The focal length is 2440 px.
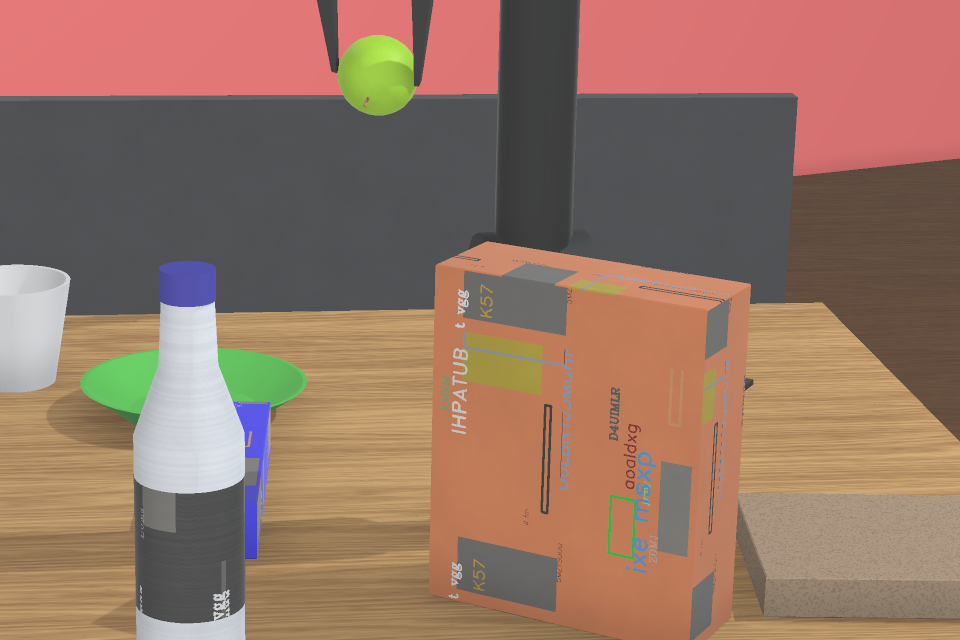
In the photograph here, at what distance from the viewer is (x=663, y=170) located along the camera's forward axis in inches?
86.78

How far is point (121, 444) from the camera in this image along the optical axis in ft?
5.603

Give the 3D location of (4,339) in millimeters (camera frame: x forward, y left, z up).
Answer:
(1790, 349, -14)

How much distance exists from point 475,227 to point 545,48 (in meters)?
0.741

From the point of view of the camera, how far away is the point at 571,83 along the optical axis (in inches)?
58.09

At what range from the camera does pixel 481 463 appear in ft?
4.676

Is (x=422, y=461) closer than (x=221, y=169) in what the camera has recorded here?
Yes

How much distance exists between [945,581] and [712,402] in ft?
0.656

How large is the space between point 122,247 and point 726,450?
897 mm

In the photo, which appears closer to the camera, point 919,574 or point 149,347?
point 919,574

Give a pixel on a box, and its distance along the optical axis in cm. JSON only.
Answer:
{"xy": [587, 441], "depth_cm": 138.8}

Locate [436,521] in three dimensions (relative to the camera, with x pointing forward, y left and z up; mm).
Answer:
(1451, 26, -120)

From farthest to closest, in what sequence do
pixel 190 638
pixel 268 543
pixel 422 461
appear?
1. pixel 422 461
2. pixel 268 543
3. pixel 190 638

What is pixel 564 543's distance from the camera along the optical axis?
4.631ft

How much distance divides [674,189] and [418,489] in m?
0.656

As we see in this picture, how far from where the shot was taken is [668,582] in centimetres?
138.5

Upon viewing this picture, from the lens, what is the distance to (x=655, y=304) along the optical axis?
134.6 centimetres

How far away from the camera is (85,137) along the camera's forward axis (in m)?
2.119
